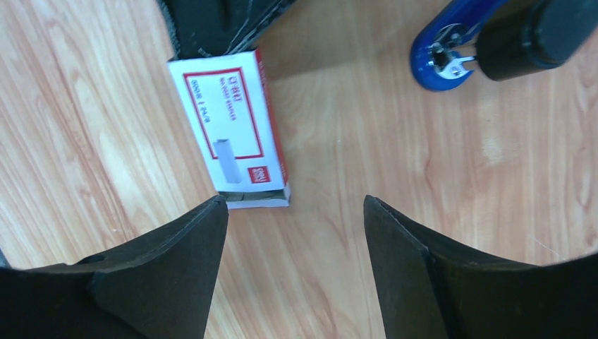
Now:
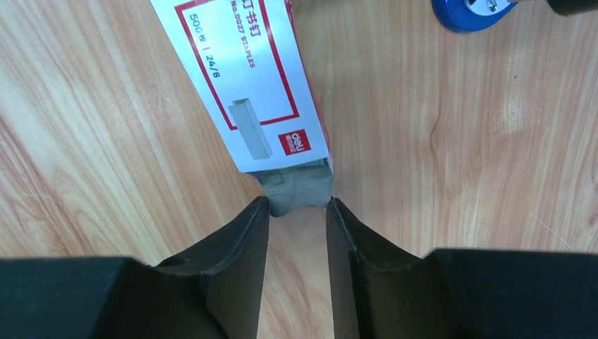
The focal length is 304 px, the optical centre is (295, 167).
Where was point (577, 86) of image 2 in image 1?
[542, 124]
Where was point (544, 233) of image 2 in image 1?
[545, 253]
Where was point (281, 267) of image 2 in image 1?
[309, 289]
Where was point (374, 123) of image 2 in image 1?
[378, 163]
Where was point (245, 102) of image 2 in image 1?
moved
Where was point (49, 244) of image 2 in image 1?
hidden
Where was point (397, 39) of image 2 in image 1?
[388, 99]
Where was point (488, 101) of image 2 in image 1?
[469, 140]
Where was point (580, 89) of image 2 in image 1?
[546, 126]
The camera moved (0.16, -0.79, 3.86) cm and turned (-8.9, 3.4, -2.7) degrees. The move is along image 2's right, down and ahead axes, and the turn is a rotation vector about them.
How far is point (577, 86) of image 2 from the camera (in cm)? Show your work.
Match in image 1: (542, 124)
Lens distortion: small
Without the rotation = (542, 124) rotated by (8.9, -3.4, 2.7) degrees = (523, 89)
Parallax in x = 523 - 577 = -54 px
Pixels from centre = 523 - 295 = 228 px
Depth = (focal length * move right - pixels from centre * move ahead) / parallax = (304 * 0.16 - 228 * 3.86) / (-54) = (48.64 - 880.08) / (-54) = -831.44 / (-54) = 15.4 cm
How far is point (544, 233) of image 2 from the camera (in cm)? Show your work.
Match in image 1: (545, 253)
Lens distortion: small
Without the rotation = (545, 253) rotated by (8.9, -3.4, 2.7) degrees = (506, 211)
Parallax in x = 506 - 544 = -38 px
Pixels from centre = 506 - 295 = 211 px
Depth = (focal length * move right - pixels from centre * move ahead) / parallax = (304 * 0.16 - 211 * 3.86) / (-38) = (48.64 - 814.46) / (-38) = -765.82 / (-38) = 20.2 cm
